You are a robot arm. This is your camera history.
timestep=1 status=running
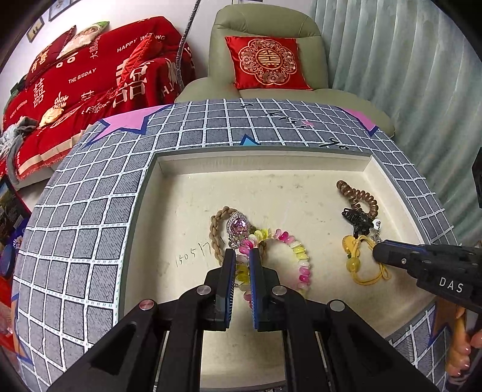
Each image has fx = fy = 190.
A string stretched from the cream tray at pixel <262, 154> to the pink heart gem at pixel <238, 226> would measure 9.9cm.
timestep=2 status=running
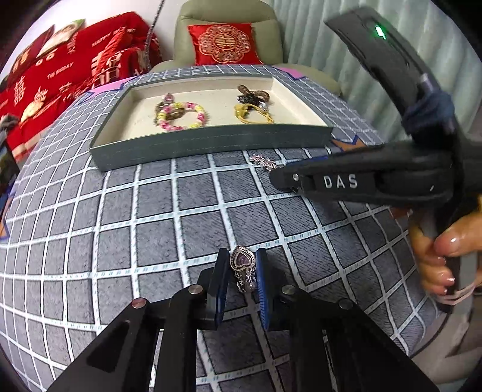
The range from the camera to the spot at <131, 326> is 4.8cm.
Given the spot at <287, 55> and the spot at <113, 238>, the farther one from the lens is the spot at <287, 55>.
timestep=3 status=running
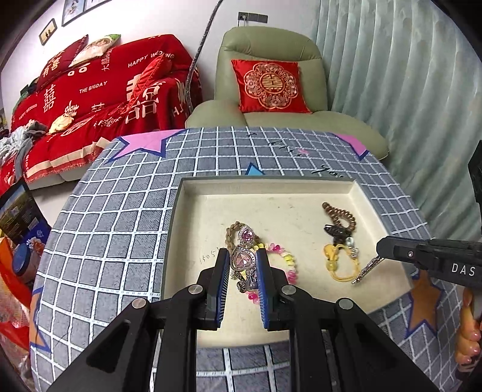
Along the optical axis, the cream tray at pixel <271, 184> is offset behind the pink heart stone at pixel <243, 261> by 14.8cm.
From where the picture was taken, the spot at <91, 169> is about 31.4cm away.
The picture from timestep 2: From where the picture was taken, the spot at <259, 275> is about 8.9cm away.
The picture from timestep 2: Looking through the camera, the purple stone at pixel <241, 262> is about 12.4cm away.
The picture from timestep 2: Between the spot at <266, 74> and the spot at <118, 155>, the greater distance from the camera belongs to the spot at <266, 74>.
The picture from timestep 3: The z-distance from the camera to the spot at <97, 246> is 19.9cm.
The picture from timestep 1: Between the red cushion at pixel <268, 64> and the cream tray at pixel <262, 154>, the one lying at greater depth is the red cushion.
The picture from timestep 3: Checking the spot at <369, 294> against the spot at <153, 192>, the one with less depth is the spot at <369, 294>.
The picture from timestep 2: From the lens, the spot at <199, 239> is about 13.9cm away.
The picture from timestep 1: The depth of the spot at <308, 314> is 6.2cm.
